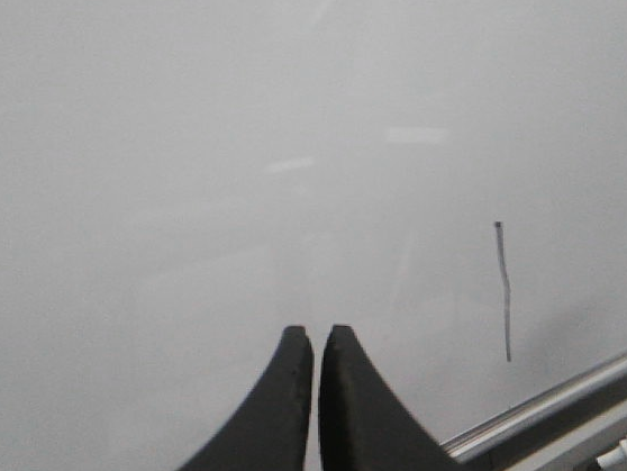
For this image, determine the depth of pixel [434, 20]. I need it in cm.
Estimated at 31.5 cm.
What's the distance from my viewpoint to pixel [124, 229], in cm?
Estimated at 26.3 cm.
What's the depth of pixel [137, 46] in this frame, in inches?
Pixel [137, 46] sits about 9.7 in away.
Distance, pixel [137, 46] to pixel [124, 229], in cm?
Best guess: 8.4 cm.
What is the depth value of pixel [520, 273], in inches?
Somewhere near 15.4 in.
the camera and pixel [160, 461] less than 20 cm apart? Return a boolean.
False
